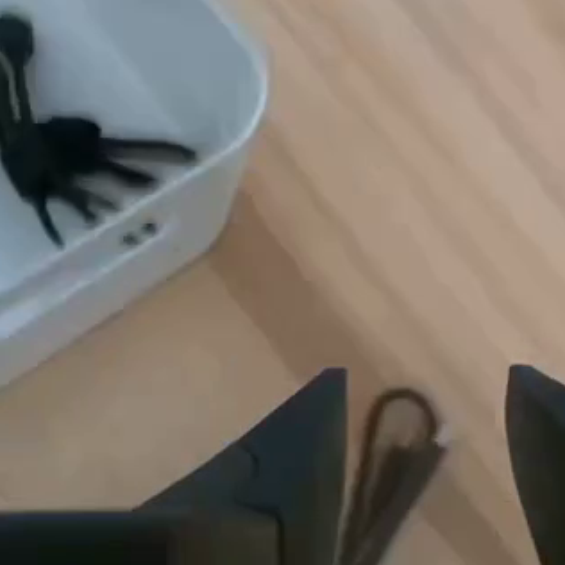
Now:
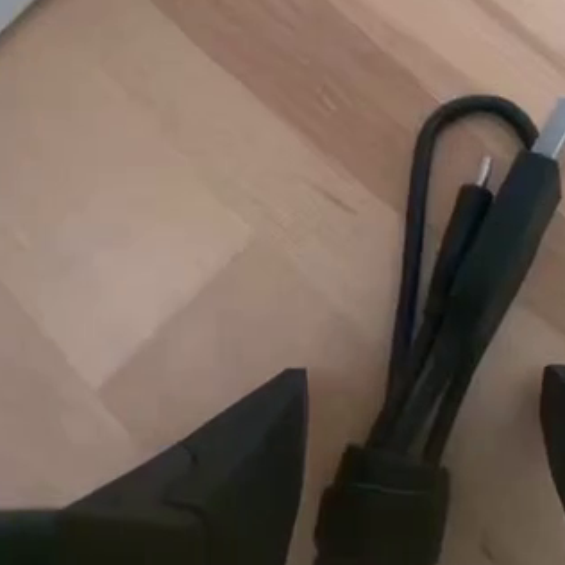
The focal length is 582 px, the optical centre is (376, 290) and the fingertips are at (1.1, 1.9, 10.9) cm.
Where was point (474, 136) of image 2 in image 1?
[405, 412]
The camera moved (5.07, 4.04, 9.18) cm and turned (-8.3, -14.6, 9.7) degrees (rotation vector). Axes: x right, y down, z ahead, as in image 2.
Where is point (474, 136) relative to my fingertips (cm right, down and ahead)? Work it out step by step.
Same point in image 1: (405, 412)
Lens distortion: small
Corrected for the turn = (405, 412) rotated by (8.3, 14.6, -9.7) degrees = (570, 310)
Parallax in y = 310 - 136 = 174 px
Pixels from centre = 310 - 290 = 20 px
Depth = (focal length · move down - pixels from centre · move ahead) / parallax = (582 · 4.04 - 20 · 9.18) / 174 = (2351.28 - 183.6) / 174 = 2167.68 / 174 = 12.5 cm
Right of the camera = (x - centre x) · depth / focal length = (474 - 376) · 12.5 / 582 = 2.1 cm
Down from the camera = (y - centre y) · depth / focal length = (136 - 290) · 12.5 / 582 = -3.3 cm
Offset = (right, down, depth) - fingertips = (2.1, -3.3, 12.5) - (1.1, 1.9, 10.9) = (1.0, -5.2, 1.6) cm
Would closing now pinch that exact spot? no
